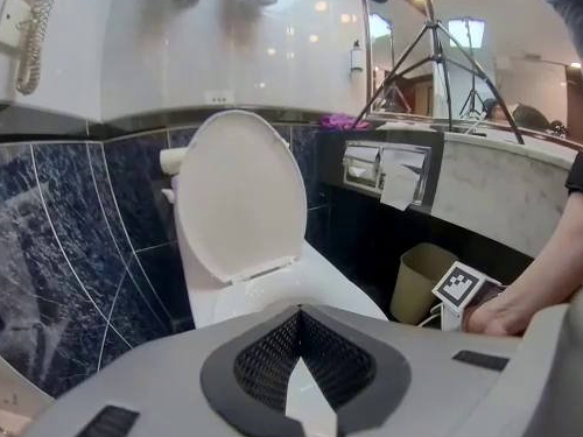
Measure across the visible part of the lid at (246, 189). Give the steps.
Physical size: about 34.6 cm
Opposite edges: (179, 216), (299, 169)
Size in the image = sqrt((299 - 179)^2 + (216 - 169)^2) = 129 px
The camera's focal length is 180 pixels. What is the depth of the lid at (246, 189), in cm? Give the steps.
Distance = focal length * physical size / size in the image = 180 * 34.6 / 129 = 48.3 cm
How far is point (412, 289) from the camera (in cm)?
59.5
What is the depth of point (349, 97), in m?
0.763
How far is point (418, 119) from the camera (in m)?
0.765
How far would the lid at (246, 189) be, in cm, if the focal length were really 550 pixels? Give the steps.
Distance = focal length * physical size / size in the image = 550 * 34.6 / 129 = 147.5 cm
